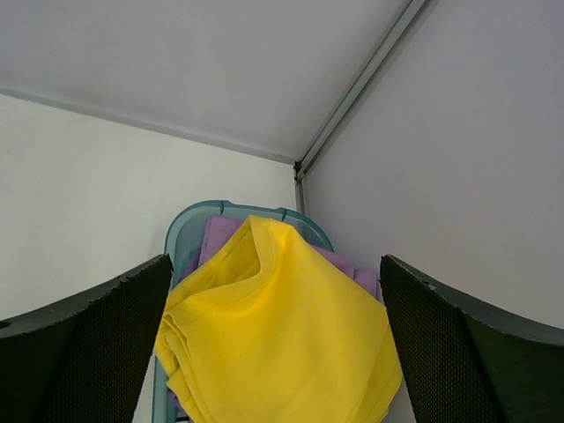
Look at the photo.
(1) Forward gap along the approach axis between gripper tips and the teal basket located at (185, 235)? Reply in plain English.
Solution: Moving straight along its axis, the tool tip reaches the level of the teal basket located at (185, 235) after 200 millimeters.
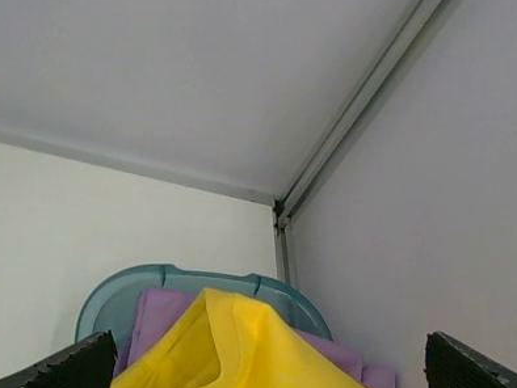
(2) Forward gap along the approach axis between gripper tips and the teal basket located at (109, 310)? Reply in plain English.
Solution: Moving straight along its axis, the tool tip reaches the level of the teal basket located at (109, 310) after 190 millimeters.
